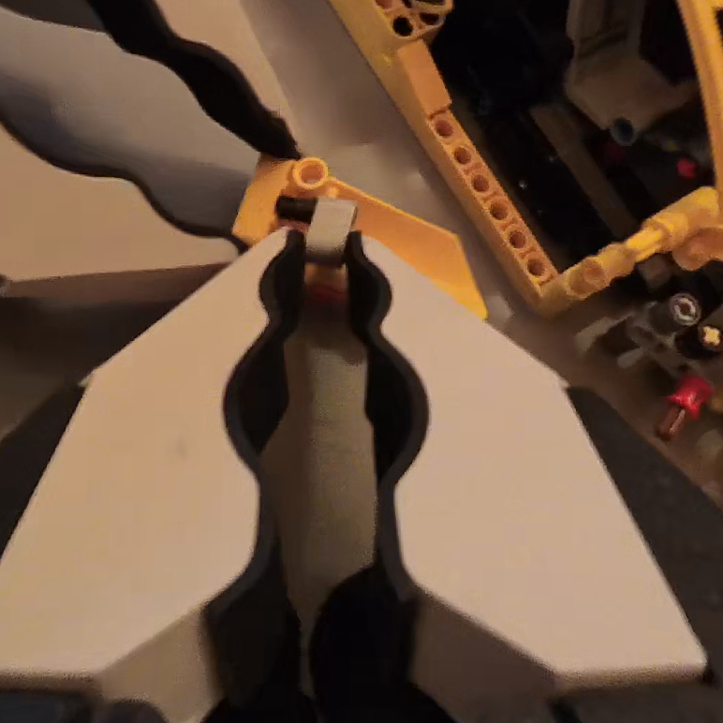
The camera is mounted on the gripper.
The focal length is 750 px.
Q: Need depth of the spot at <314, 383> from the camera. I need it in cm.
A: 16.6 centimeters
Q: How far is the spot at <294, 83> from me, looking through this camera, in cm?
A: 18.1 centimeters
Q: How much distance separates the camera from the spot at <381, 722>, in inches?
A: 6.0 inches
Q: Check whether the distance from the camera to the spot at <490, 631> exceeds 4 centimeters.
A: yep
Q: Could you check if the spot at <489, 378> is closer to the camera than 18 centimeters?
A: yep
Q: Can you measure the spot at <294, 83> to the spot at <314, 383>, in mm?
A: 75 millimeters
